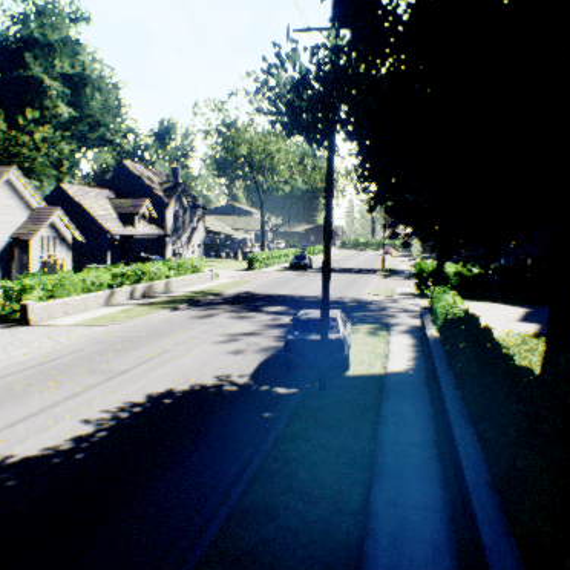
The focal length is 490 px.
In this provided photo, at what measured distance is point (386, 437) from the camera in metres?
9.94

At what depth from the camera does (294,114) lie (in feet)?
32.9

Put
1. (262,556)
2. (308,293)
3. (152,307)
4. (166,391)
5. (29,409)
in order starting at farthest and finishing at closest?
1. (308,293)
2. (152,307)
3. (166,391)
4. (29,409)
5. (262,556)

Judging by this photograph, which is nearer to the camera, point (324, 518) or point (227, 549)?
point (227, 549)

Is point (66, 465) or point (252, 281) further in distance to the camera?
point (252, 281)

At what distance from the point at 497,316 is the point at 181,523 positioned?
75.7 feet

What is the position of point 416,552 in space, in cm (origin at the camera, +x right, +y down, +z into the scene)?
(169, 343, 640)

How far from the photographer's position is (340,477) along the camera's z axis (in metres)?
8.27

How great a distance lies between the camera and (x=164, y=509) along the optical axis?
24.4 ft

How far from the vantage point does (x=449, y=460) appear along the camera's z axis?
8973 mm

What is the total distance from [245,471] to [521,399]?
4612 millimetres

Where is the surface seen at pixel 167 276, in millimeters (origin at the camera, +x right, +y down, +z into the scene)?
(-8328, -628, 35210)

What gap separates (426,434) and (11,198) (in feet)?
102

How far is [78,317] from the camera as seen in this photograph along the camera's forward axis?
2183cm

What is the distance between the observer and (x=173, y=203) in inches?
2137

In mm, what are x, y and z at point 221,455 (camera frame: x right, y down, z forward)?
(-1162, 3152, 9208)

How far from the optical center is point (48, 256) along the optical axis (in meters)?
37.1

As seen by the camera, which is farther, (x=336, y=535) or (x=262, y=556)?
(x=336, y=535)

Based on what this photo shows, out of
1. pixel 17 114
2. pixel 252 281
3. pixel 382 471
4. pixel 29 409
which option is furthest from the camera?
pixel 17 114

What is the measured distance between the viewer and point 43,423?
10413mm

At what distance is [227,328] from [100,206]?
30.7 metres

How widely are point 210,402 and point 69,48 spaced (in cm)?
7287

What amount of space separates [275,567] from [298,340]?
812 cm
